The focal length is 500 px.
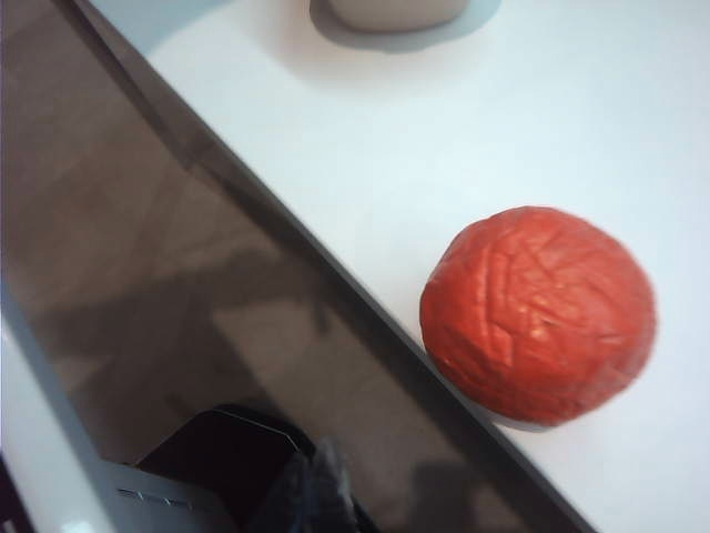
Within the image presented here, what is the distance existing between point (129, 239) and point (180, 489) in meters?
0.733

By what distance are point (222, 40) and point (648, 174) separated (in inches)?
10.00

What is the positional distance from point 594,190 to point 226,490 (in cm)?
71.7

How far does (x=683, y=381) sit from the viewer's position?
0.643 feet

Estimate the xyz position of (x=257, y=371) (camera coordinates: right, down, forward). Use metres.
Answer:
(-0.210, 0.216, 1.023)

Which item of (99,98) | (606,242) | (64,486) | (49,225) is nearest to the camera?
(606,242)

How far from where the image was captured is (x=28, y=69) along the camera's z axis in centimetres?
153.7

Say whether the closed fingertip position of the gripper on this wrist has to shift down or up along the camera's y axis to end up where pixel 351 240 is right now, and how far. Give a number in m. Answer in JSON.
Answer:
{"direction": "up", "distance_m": 0.049}

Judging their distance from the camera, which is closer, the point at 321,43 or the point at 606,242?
the point at 606,242

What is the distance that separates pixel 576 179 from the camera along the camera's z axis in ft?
0.789

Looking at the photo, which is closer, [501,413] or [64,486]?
[501,413]

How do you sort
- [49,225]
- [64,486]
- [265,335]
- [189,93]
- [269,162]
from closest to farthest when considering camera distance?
[64,486]
[269,162]
[189,93]
[265,335]
[49,225]

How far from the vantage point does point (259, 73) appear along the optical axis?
29.9 cm

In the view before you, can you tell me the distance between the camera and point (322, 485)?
0.271ft

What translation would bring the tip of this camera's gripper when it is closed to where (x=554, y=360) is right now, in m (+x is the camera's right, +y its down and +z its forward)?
(0.065, -0.010, 0.051)

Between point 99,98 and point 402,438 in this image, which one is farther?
point 99,98

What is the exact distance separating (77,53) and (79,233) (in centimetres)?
64.9

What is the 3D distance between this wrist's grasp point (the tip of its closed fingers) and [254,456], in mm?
780

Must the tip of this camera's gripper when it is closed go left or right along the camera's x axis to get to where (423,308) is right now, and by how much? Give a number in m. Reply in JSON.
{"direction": "right", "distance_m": 0.031}

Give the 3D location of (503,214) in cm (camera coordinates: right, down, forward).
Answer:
(5.1, -1.8, 18.1)

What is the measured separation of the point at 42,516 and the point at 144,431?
2.921ft

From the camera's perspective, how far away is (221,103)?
29.3 centimetres

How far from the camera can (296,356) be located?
3.357 feet

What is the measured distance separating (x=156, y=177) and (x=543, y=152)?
3.957ft

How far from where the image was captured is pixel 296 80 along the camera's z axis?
0.960 feet

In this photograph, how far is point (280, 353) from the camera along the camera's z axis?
40.59 inches

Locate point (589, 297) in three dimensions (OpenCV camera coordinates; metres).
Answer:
(0.068, 0.010, 0.150)
